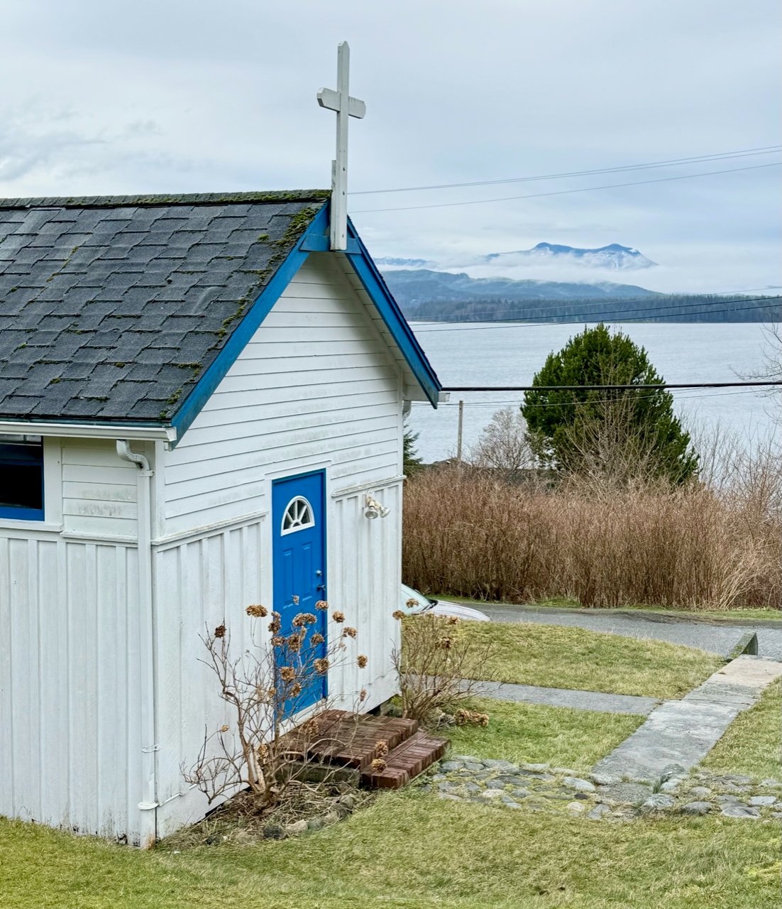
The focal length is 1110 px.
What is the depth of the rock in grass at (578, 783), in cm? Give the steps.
Opposite edges: (561, 781), (595, 788)
Actual size ~ 26.2 cm
Apparent size = sqrt((595 - 561)**2 + (788 - 781)**2) = 35 px
Depth = focal length * actual size / apparent size = 1110 * 26.2 / 35 = 830.9 cm
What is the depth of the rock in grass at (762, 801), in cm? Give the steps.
Opposite edges: (748, 801), (776, 801)
Actual size ~ 19.4 cm
Apparent size = 776 - 748 = 28 px
Depth = focal length * actual size / apparent size = 1110 * 19.4 / 28 = 769.1 cm
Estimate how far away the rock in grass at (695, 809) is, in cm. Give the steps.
Opposite edges: (680, 808), (711, 808)
Actual size ~ 21.5 cm
Apparent size = 711 - 680 = 31 px
Depth = focal length * actual size / apparent size = 1110 * 21.5 / 31 = 769.8 cm
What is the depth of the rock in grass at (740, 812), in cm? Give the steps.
Opposite edges: (721, 810), (759, 812)
Actual size ~ 25.7 cm
Apparent size = sqrt((759 - 721)**2 + (812 - 810)**2) = 38 px
Depth = focal length * actual size / apparent size = 1110 * 25.7 / 38 = 750.7 cm
